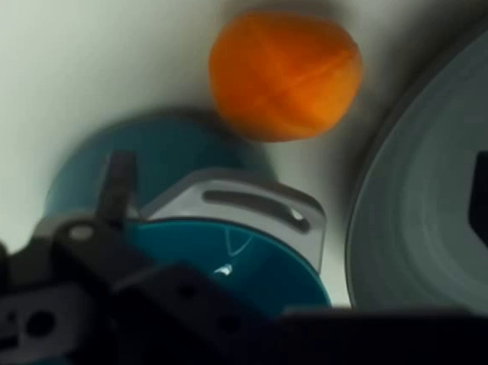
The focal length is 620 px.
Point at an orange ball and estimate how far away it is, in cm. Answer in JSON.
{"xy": [286, 67], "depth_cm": 22.8}
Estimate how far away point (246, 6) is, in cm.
25.8
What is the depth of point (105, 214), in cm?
12.5
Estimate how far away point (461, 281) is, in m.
0.33
